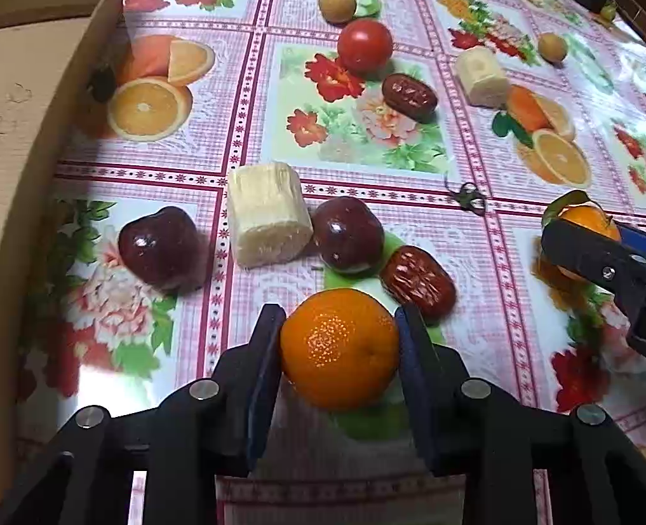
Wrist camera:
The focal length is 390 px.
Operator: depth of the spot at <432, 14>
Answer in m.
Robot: 0.26
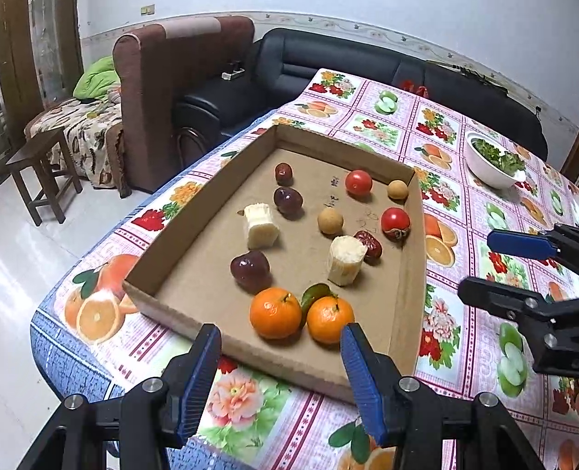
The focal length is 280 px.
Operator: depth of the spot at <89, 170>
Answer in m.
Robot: 1.44
